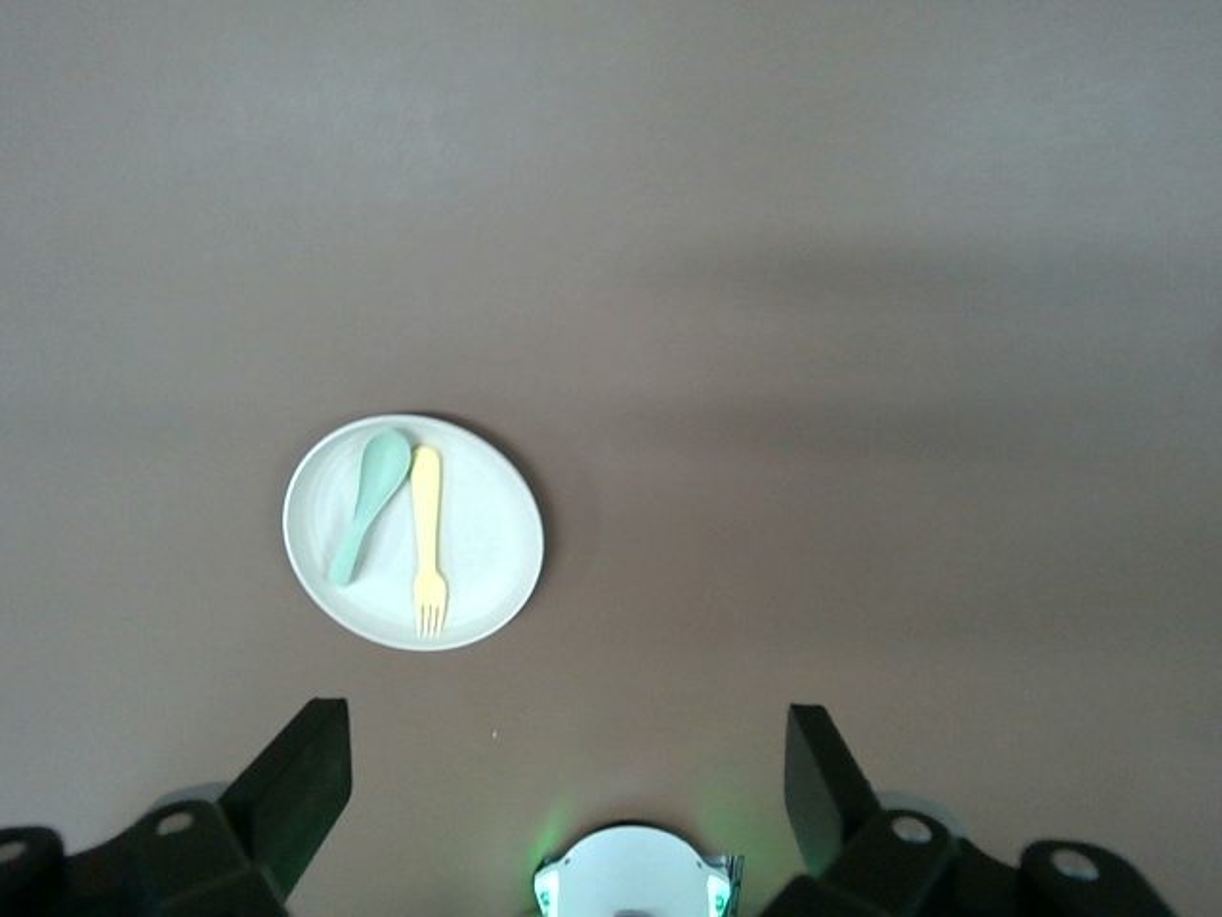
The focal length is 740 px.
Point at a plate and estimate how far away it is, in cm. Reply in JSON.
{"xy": [489, 545], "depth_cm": 58.5}
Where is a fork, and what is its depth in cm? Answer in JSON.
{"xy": [430, 593], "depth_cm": 59.5}
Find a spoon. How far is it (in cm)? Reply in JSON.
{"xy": [388, 453], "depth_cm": 55.0}
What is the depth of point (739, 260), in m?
0.509
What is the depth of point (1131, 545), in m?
0.584
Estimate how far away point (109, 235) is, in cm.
50.5
